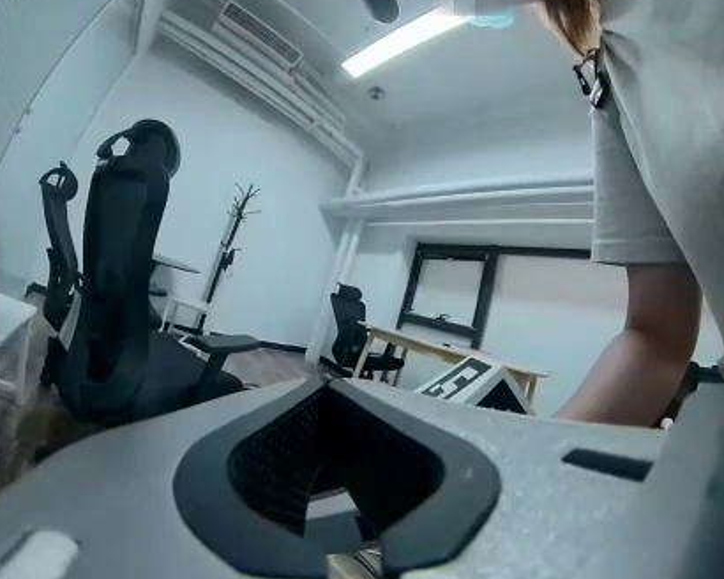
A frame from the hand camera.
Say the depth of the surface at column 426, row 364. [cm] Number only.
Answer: 304.4
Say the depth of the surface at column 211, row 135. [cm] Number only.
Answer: 235.6
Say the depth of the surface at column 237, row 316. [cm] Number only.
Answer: 294.8
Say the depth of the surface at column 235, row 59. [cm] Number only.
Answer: 194.5
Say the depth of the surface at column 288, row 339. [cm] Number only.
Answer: 352.6
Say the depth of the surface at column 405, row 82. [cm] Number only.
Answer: 259.4
